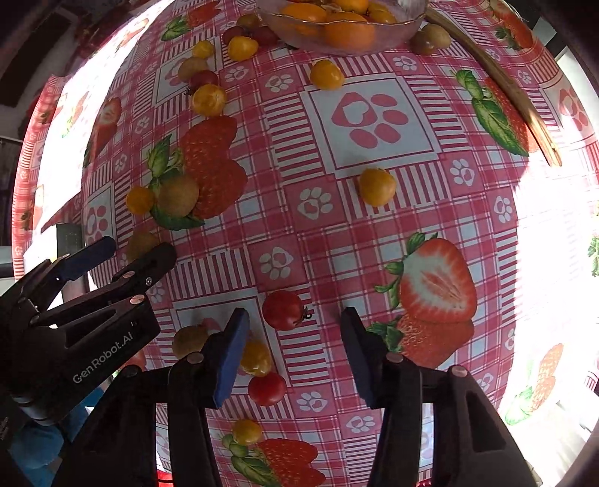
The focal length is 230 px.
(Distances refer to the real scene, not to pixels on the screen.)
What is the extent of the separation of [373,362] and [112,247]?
203mm

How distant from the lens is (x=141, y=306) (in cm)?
7.8

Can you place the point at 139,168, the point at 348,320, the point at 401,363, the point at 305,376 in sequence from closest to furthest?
the point at 401,363, the point at 348,320, the point at 305,376, the point at 139,168

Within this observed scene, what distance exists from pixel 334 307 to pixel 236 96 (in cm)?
15.7

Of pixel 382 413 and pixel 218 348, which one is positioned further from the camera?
pixel 382 413

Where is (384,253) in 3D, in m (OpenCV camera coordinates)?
(0.050, -0.001, 0.120)

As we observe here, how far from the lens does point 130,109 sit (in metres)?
0.15

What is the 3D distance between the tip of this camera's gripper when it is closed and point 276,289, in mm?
20

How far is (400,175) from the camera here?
0.382 ft

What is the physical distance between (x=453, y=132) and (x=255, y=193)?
0.14 metres

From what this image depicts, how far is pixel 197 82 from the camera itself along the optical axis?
0.12 m

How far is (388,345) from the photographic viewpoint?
0.12 metres

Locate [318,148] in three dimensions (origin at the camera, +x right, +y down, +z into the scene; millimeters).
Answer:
(15, -63, 125)

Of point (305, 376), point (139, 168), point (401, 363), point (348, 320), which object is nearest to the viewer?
point (401, 363)

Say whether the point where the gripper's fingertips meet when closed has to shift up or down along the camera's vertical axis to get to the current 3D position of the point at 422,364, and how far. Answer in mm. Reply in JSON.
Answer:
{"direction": "down", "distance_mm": 31}

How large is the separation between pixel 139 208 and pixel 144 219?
0.052 feet

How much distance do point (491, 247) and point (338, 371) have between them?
0.410 feet

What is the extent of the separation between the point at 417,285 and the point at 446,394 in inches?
2.69

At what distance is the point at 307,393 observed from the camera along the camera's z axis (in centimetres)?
12.9

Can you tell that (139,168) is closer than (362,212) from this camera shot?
No

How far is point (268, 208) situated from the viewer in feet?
0.43

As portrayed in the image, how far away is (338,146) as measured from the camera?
0.402 ft

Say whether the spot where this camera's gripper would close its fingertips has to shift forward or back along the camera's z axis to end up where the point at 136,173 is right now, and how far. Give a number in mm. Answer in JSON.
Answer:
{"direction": "forward", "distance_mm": 22}

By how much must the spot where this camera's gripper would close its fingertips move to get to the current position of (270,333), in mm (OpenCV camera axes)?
(-15, 10, 3)

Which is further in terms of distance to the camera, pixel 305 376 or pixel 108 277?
pixel 108 277

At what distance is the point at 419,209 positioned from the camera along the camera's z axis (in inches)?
4.51

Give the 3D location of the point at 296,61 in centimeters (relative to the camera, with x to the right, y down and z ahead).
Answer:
(0.2, -14.3, 12.5)
